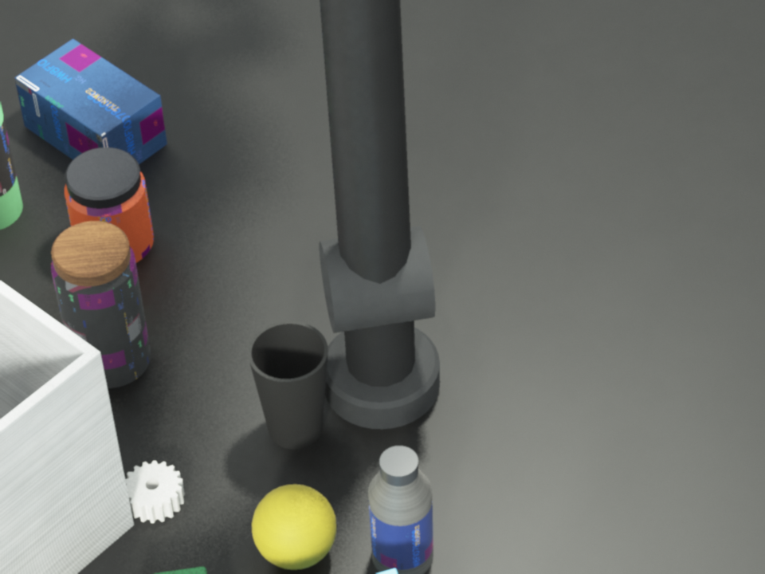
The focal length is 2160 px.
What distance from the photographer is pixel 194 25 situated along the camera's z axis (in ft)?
7.291

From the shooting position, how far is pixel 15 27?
7.311 feet

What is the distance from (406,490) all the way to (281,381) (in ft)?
0.510

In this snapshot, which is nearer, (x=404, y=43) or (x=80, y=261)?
(x=80, y=261)

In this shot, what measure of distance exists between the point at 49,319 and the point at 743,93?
802 millimetres

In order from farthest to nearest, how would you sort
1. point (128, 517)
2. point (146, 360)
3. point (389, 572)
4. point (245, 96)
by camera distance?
point (245, 96)
point (146, 360)
point (128, 517)
point (389, 572)

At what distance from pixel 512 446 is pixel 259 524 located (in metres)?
0.244

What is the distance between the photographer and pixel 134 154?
207.0 cm

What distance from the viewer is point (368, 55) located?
158.6cm

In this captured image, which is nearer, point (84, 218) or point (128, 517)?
point (128, 517)

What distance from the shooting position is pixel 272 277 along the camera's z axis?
6.493 ft

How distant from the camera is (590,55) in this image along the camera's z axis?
217.2cm

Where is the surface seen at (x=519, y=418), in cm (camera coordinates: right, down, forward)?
(11.8, 11.4, 185.7)

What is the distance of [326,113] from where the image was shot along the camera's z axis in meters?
2.126

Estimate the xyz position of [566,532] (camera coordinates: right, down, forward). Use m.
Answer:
(0.151, 0.202, 1.775)

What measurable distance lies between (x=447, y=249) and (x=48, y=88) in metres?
0.417

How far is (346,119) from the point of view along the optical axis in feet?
5.357
